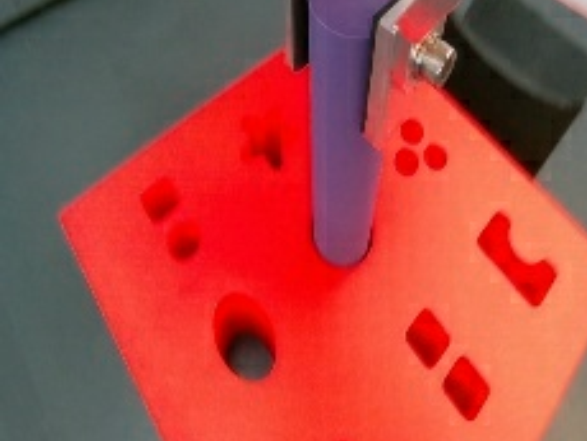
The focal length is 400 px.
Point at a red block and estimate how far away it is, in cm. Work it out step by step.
Pixel: (450, 353)
Edge pixels: (164, 438), (522, 175)
Apparent size = sqrt((522 - 164)**2 + (438 - 175)**2) = 444 px
Physical size ~ 22.5 cm
Depth = focal length * physical size / apparent size = 400 * 22.5 / 444 = 20.3 cm
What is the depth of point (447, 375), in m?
0.21
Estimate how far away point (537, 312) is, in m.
0.21
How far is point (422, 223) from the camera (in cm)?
23.0
